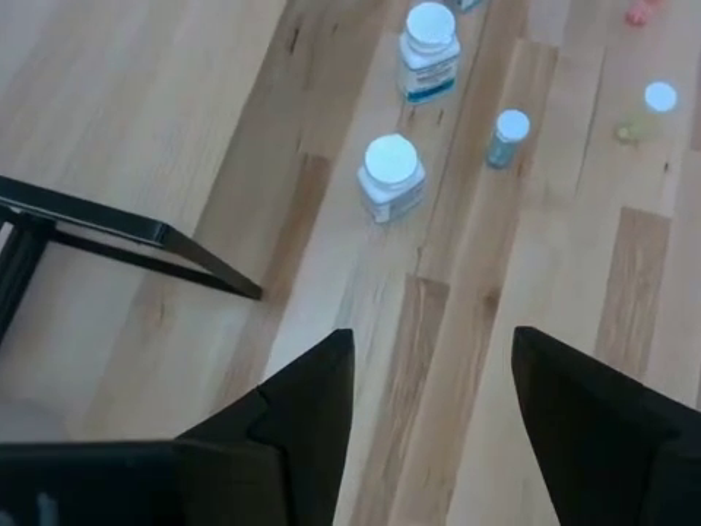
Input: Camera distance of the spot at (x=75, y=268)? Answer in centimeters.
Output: 44.1 cm.
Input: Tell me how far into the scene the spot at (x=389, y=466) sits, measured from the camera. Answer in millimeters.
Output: 380 mm.
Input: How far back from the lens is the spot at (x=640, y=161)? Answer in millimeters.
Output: 422 mm.
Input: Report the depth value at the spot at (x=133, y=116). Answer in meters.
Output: 0.299 m.
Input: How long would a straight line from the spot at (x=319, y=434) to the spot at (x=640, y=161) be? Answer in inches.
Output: 18.2 in.
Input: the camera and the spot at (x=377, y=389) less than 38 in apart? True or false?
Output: True.
